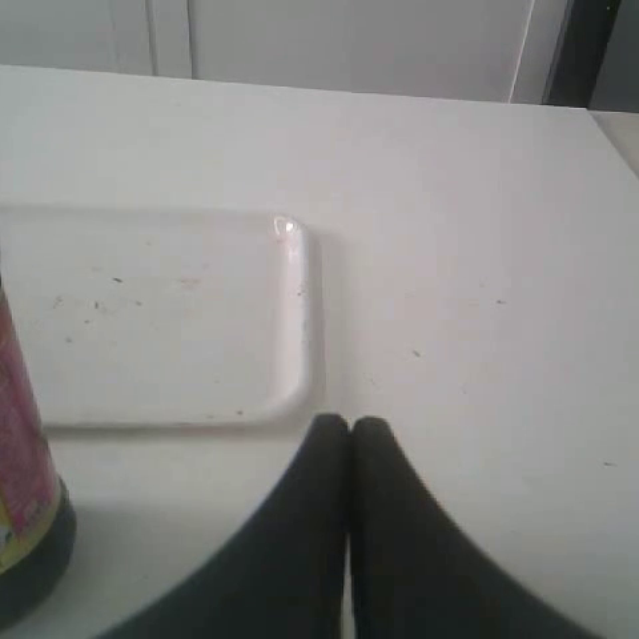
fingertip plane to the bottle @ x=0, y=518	2.5 in
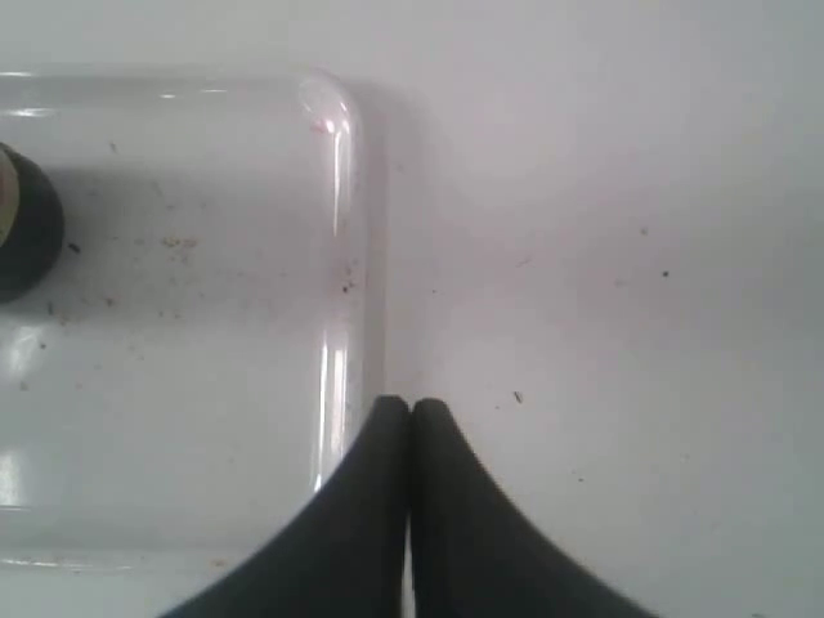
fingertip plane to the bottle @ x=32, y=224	5.0 in
